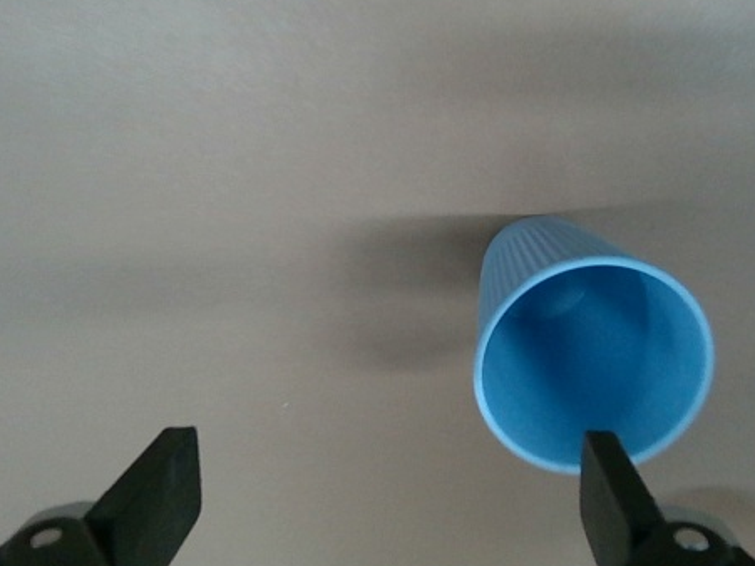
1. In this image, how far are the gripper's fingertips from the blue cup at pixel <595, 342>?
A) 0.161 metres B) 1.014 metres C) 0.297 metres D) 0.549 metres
A
